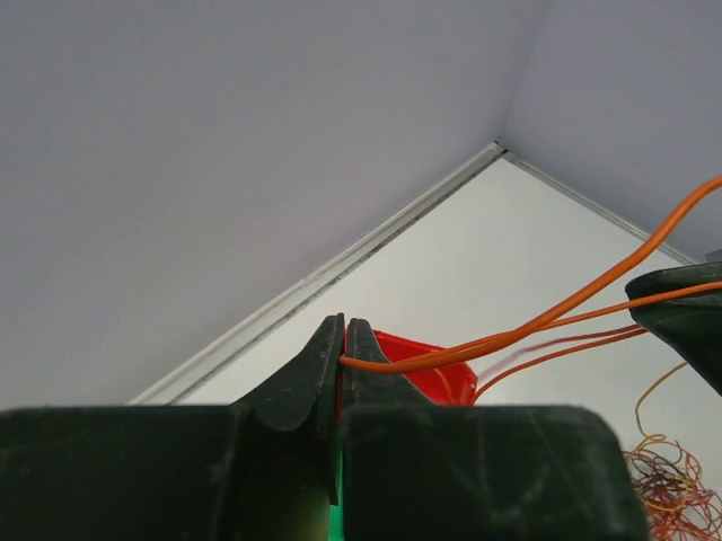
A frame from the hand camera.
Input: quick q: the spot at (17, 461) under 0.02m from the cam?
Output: No.
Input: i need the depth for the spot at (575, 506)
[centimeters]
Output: The depth of the spot at (575, 506) is 2.9cm.
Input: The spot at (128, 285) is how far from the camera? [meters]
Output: The camera sees the spot at (128, 285) at a depth of 0.437m.
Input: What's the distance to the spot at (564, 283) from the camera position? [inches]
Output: Relative to the camera, the spot at (564, 283) sits at a depth of 28.2in.
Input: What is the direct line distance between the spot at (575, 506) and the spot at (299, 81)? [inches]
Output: The actual distance between the spot at (575, 506) and the spot at (299, 81) is close to 18.5in.
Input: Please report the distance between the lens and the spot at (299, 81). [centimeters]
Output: The spot at (299, 81) has a depth from the camera of 44.1cm.
